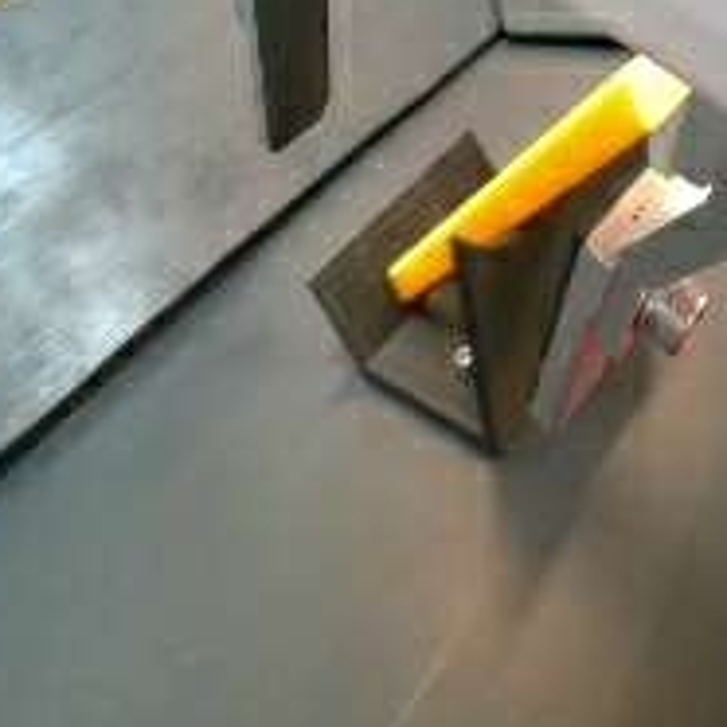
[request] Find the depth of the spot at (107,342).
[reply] 14.2 inches.
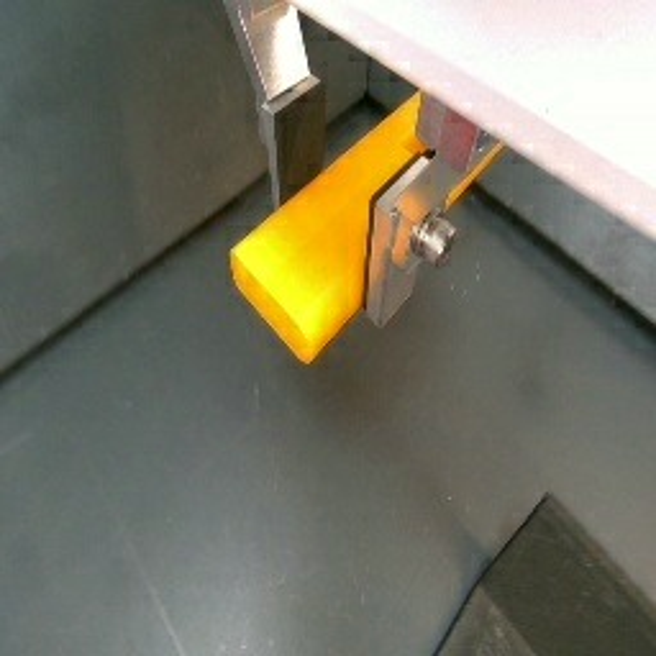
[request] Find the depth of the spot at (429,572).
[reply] 6.7 inches.
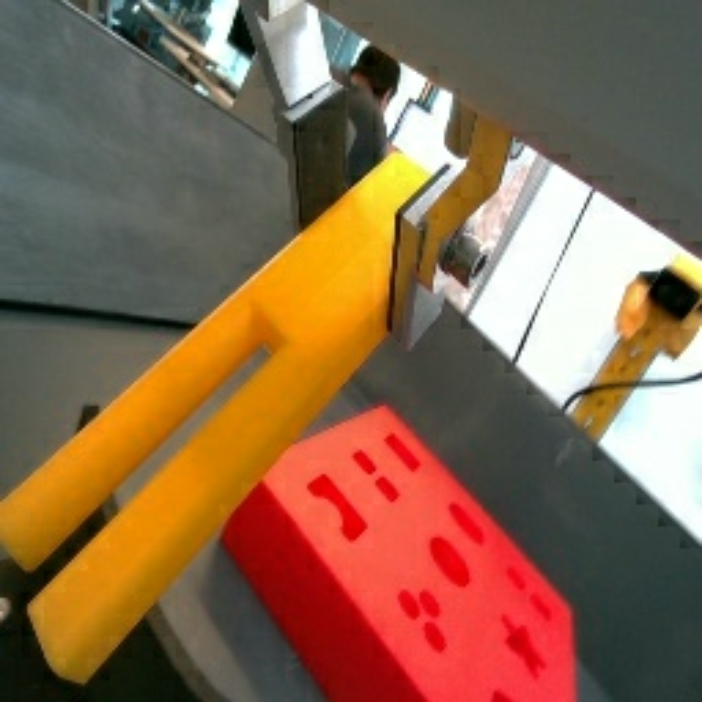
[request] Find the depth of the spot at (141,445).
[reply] 4.4 inches.
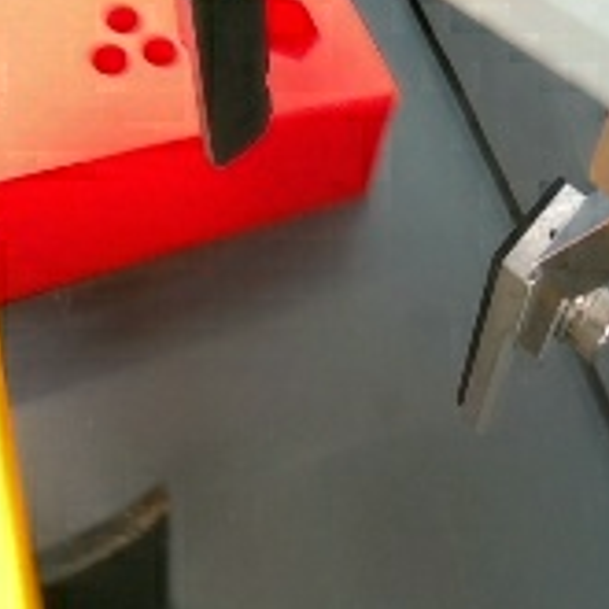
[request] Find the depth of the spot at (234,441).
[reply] 8.9 inches.
